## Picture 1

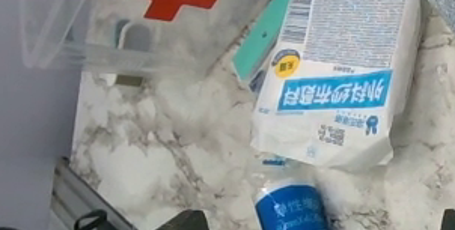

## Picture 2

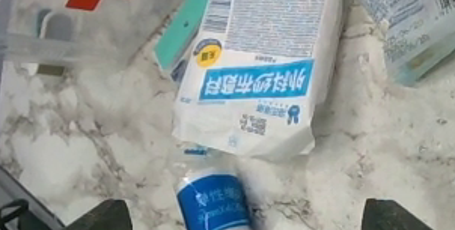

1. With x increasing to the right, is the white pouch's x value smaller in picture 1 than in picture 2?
no
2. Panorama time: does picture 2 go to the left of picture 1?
no
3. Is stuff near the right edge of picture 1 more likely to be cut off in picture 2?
no
